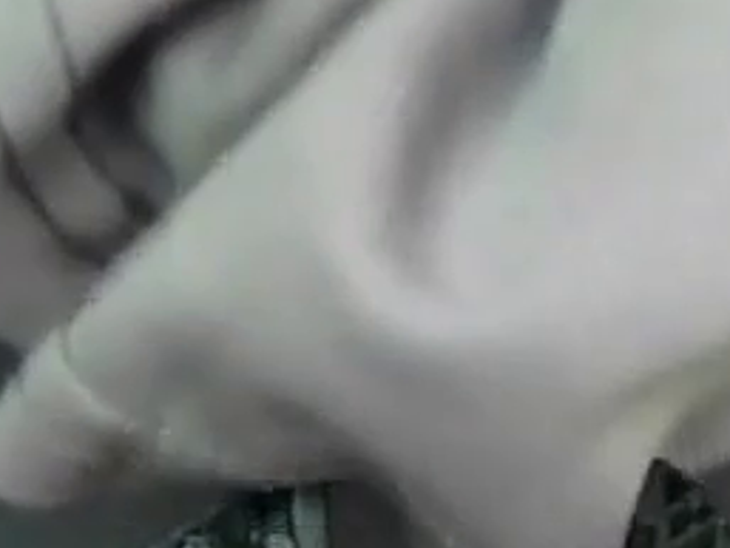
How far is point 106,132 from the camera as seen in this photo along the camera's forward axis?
0.148m

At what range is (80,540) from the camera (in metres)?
0.164

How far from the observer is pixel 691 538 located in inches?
5.15

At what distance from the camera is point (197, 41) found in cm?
14.2
